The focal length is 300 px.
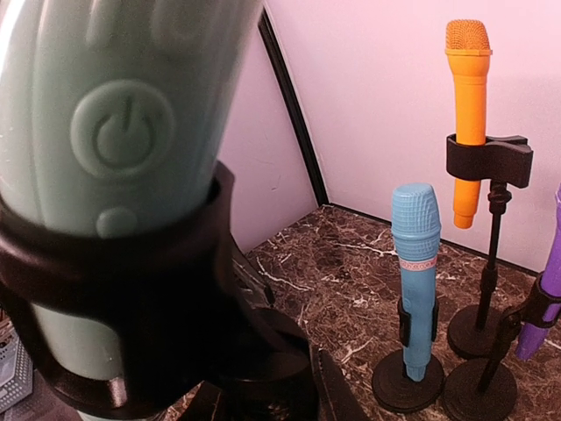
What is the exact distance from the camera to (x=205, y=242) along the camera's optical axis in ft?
0.21

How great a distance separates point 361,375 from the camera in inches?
16.28

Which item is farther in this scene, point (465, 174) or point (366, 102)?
point (366, 102)

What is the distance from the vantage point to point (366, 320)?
0.51m

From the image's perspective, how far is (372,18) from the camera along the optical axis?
509 mm

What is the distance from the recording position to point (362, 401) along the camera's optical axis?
1.227 ft

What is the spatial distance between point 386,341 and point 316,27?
2.326ft

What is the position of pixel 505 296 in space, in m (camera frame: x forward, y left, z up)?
(0.416, -0.423, -0.154)

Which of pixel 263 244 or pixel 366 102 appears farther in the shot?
pixel 263 244

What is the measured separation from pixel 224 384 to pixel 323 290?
0.58m

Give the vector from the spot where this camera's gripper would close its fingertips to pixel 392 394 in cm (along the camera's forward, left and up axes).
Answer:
(25.8, -17.1, -21.0)

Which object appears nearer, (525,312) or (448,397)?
(525,312)

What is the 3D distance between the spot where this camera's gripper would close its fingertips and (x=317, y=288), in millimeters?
564

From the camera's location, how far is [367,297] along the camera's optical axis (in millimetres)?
559

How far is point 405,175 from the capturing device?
66.2cm

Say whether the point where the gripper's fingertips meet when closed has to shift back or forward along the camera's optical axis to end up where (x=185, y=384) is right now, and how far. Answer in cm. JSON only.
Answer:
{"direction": "back", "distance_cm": 2.5}

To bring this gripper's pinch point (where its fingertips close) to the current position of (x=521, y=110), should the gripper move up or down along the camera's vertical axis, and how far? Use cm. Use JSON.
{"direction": "up", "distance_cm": 21.5}

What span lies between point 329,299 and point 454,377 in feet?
1.00

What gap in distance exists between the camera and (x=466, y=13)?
1.132 ft

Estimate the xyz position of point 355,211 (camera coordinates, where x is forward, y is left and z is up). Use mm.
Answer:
(871, -247, -2)

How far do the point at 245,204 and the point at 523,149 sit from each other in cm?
75.5

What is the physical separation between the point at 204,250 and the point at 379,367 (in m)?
0.45

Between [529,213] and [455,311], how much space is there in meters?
0.23

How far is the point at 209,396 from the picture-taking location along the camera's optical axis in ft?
0.22

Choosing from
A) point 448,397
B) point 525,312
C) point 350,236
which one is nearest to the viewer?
point 525,312

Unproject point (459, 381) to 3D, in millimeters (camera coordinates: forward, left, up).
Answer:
(319, -264, -241)

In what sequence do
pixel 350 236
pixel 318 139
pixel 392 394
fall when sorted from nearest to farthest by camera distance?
pixel 392 394
pixel 350 236
pixel 318 139
